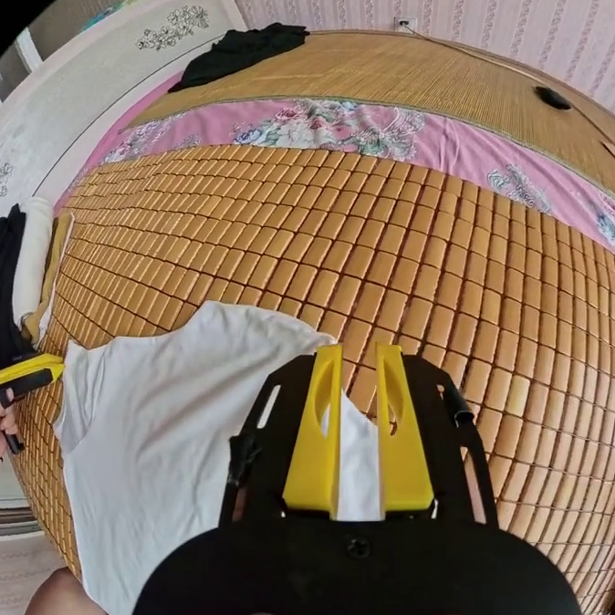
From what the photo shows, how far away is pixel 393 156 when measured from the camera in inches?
12.31

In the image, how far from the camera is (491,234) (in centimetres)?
23.9

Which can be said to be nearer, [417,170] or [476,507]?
[476,507]

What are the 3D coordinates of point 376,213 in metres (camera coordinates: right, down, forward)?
(0.074, -0.109, 0.275)

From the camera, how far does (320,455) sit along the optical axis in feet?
0.209

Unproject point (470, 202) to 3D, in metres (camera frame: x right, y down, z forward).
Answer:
(0.190, -0.136, 0.258)

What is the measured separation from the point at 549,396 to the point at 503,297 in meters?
0.111

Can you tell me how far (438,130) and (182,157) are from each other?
453 mm

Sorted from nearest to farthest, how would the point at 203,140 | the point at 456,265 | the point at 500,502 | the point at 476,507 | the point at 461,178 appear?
the point at 476,507
the point at 500,502
the point at 456,265
the point at 461,178
the point at 203,140

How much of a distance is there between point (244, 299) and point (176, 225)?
0.600ft

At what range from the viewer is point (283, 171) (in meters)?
0.341

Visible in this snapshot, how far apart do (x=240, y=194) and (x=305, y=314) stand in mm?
210

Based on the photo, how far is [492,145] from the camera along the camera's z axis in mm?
299

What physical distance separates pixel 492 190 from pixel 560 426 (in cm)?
29.7

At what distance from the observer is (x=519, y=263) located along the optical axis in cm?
21.6

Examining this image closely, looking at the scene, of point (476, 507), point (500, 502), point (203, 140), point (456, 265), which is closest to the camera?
point (476, 507)

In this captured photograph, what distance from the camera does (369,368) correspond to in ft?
0.695

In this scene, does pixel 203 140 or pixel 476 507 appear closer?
pixel 476 507

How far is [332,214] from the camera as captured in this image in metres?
0.287

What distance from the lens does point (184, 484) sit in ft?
0.684

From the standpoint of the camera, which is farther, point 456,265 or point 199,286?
point 199,286

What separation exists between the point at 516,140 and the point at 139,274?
638mm

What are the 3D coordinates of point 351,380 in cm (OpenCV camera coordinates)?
(3.7, 6.2, 21.2)
